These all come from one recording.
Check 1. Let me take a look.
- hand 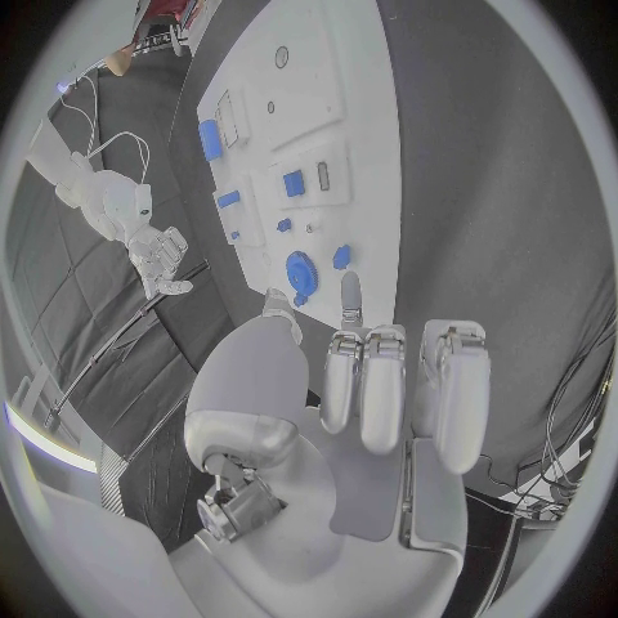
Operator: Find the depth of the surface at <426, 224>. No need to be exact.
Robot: ~130 millimeters
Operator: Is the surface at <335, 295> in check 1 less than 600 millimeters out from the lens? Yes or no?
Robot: Yes
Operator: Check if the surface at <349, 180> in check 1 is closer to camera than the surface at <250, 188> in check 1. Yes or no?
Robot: Yes
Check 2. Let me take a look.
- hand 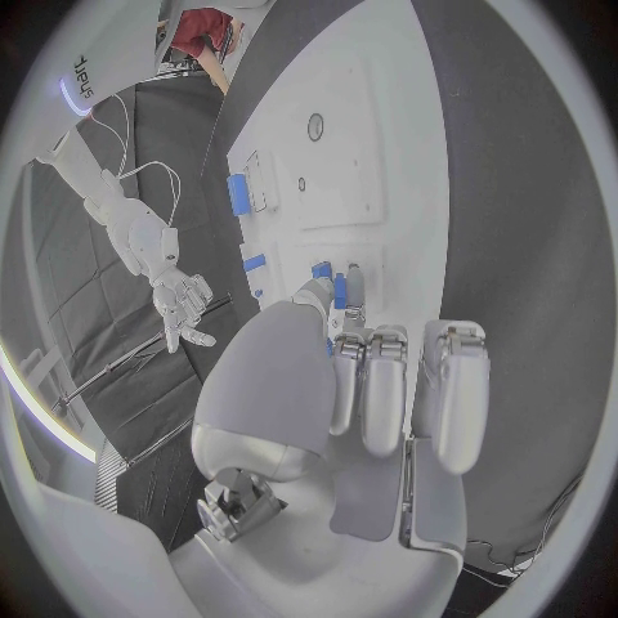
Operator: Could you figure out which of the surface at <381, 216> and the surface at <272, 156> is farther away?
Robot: The surface at <272, 156>
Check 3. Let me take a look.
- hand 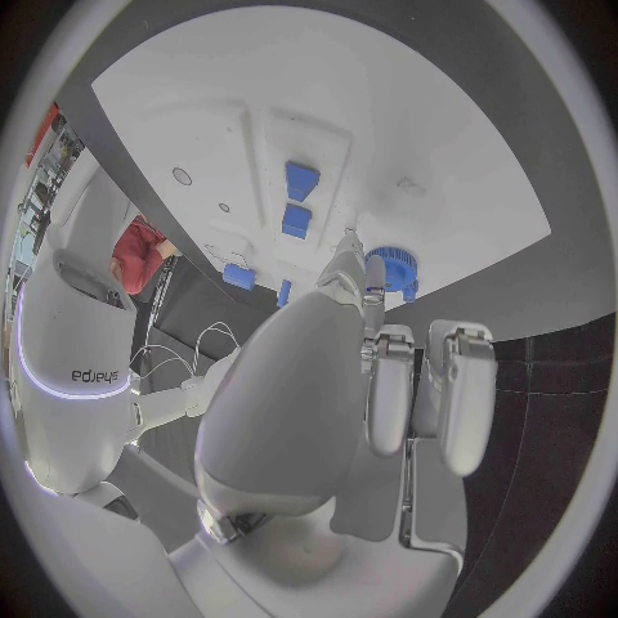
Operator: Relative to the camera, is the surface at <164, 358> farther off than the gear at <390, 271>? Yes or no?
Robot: Yes
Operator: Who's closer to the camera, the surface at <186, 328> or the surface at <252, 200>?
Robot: The surface at <252, 200>
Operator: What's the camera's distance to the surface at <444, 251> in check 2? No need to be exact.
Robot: ~99 millimeters
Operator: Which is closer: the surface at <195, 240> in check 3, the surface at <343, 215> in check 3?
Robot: The surface at <343, 215> in check 3
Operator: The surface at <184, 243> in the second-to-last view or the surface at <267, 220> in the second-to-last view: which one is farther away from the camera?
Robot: The surface at <184, 243> in the second-to-last view
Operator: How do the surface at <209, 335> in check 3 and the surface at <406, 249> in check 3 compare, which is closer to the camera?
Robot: The surface at <406, 249> in check 3
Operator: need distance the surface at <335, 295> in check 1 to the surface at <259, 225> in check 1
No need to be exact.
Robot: ~163 millimeters
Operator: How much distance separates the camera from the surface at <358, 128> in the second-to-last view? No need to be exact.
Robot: ~106 millimeters
